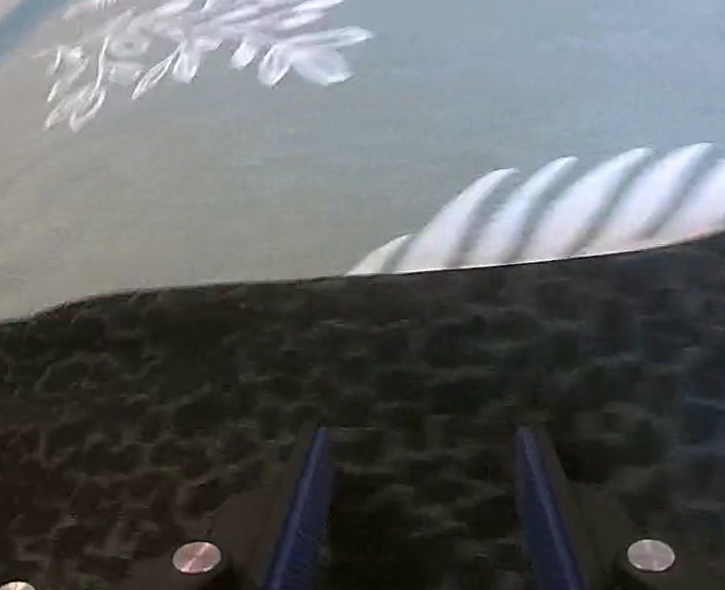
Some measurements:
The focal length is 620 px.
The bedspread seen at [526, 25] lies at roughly 25.2 cm from the camera.
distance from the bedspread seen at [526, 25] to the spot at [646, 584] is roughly 24.6 cm
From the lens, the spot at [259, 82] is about 29.5 cm away.
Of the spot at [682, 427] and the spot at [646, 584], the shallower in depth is the spot at [646, 584].
